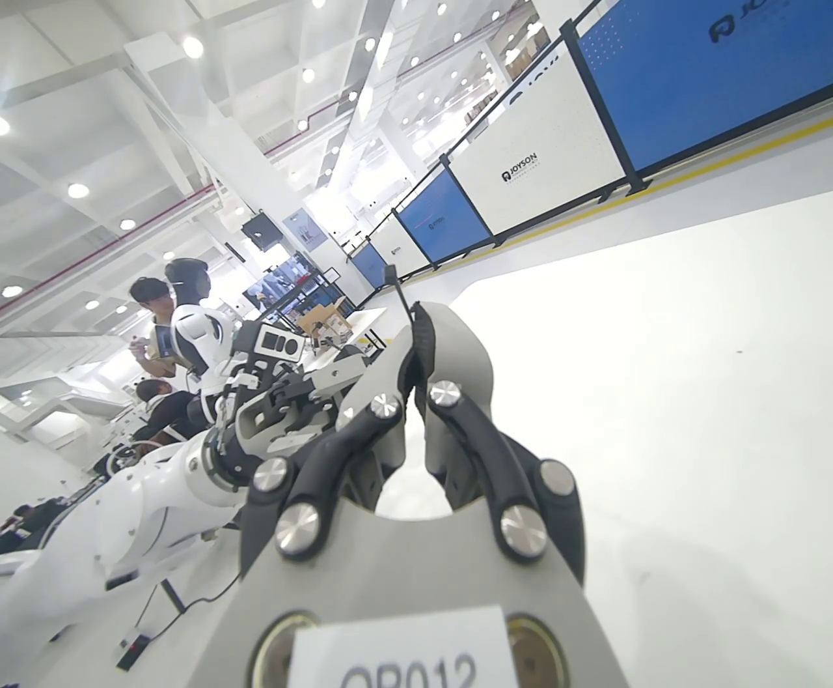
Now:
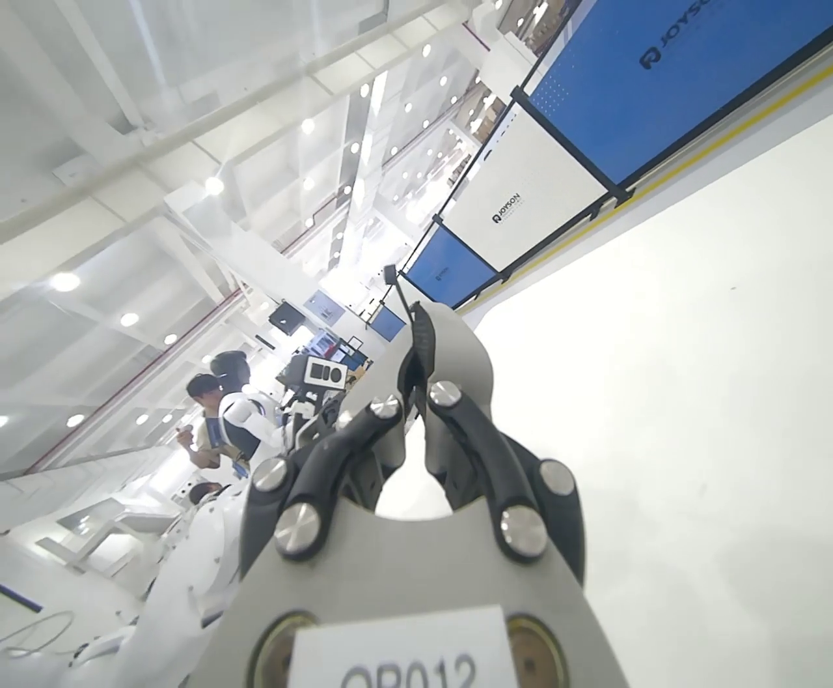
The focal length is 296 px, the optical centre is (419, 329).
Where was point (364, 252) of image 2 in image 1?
[359, 176]
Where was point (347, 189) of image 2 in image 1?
[353, 95]
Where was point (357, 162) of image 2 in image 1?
[370, 64]
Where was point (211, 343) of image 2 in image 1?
[174, 239]
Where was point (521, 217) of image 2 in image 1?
[532, 181]
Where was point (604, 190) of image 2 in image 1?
[622, 173]
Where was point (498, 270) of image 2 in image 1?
[494, 233]
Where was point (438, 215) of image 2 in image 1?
[447, 155]
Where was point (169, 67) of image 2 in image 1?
out of view
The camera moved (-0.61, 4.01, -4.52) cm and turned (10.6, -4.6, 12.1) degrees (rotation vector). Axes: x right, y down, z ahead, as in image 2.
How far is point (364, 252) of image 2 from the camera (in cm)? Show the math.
Same point in image 1: (359, 176)
Lens distortion: small
With the camera's turn undone = (359, 176) rotated by (-10.6, 4.6, -12.1) degrees = (364, 253)
Shift in y = 253 - 252 = 1 px, too small to triangulate
Depth ≈ 697.5 cm
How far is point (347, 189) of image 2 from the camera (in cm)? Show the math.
Same point in image 1: (353, 95)
Lens distortion: small
With the camera's turn undone = (353, 95) rotated by (-10.6, 4.6, -12.1) degrees = (347, 190)
Shift in y = 190 - 189 = 1 px, too small to triangulate
Depth ≈ 734.1 cm
